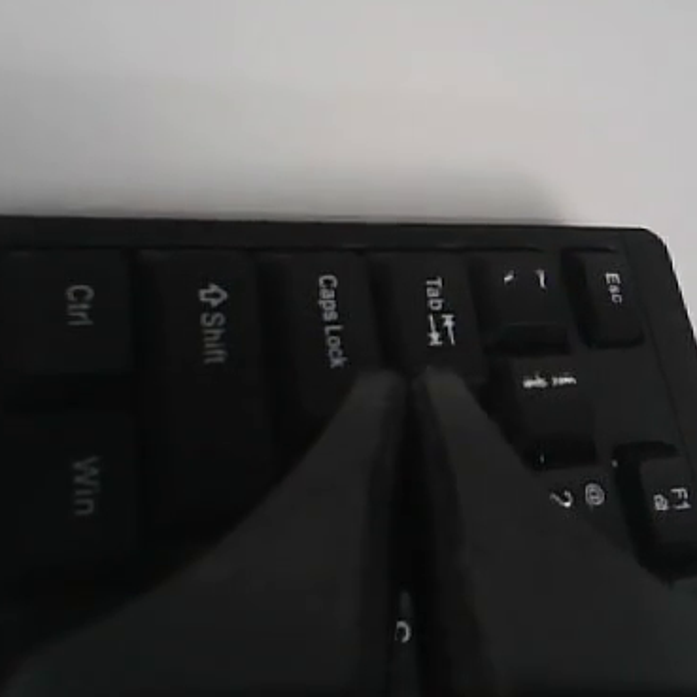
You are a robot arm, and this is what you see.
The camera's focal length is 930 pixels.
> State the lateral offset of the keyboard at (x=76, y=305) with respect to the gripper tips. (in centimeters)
4.6 centimeters to the left to line up with the keyboard at (x=76, y=305).
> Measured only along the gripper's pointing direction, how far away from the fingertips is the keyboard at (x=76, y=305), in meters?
0.018 meters more.
